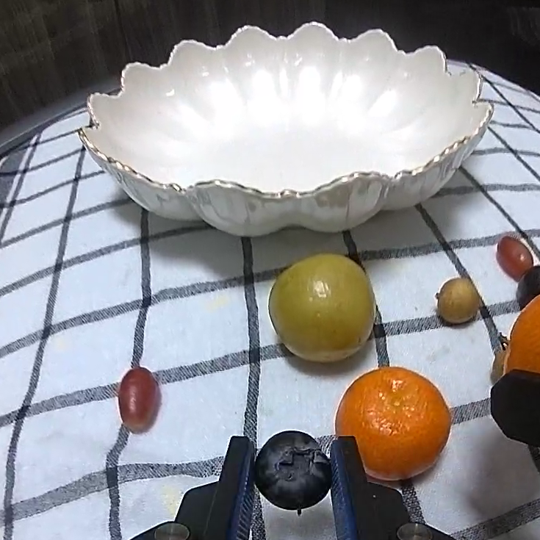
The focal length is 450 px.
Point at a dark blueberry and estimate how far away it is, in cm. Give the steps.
Position in the image: (290, 473)
Opposite edges: (269, 437), (312, 505)
Size in pixels = √((312 - 269)² + (505 - 437)²) = 80 px
Real size ≈ 2.2 cm
Distance = focal length · real size / size in pixels = 450 · 2.2 / 80 = 12.4 cm
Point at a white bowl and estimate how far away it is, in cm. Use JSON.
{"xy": [315, 128], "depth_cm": 34.8}
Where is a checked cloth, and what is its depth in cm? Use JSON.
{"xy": [70, 288], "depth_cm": 25.4}
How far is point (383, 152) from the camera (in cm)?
31.9
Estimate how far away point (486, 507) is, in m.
0.165
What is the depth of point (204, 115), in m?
0.356
